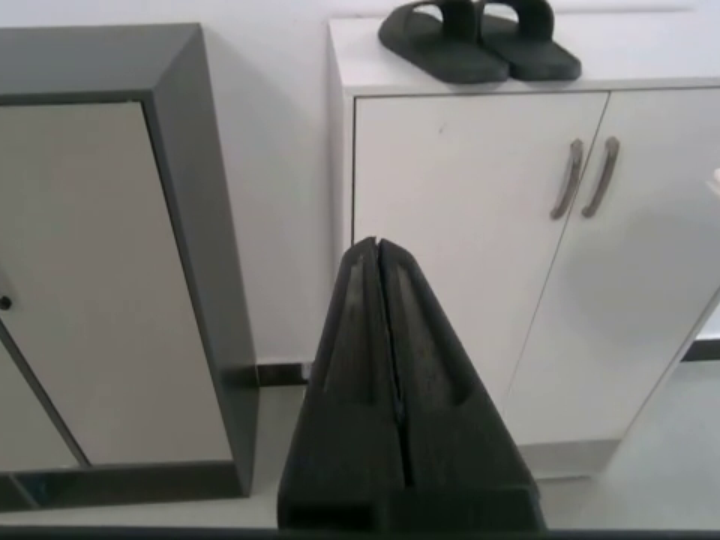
- What's the depth to the spot at column 192, row 126 (cm)? A rough figure will do.
- 49 centimeters
- Quick one: depth of the spot at column 618, row 510 (cm)? A rough figure will do.
- 78 centimeters
- how far away is the spot at column 120, row 56 from the camera in this shot
[cm] A rough figure will do.
- 43 centimeters
- Which lies at a shorter distance from the camera: the spot at column 147, row 272 or the spot at column 63, row 143?
- the spot at column 63, row 143
- is the spot at column 164, row 221 more distant from the lens than the spot at column 324, row 249
(Y/N)
- N
